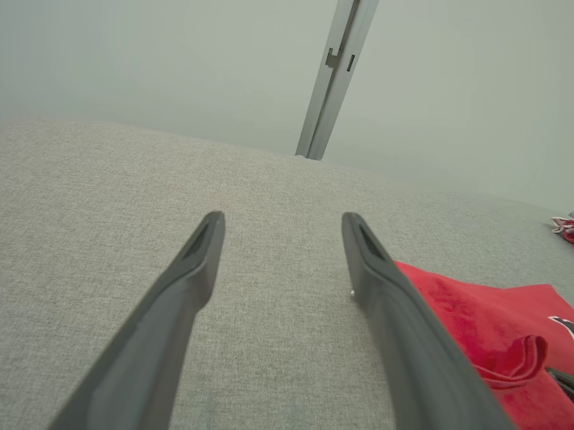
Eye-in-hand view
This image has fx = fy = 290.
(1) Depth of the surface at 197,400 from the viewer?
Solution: Roughly 162 mm.
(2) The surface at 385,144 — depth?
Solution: Roughly 775 mm.
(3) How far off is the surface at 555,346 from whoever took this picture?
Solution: Roughly 207 mm.
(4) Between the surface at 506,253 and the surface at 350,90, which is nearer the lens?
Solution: The surface at 506,253.
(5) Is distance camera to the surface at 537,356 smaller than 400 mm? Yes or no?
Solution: Yes.
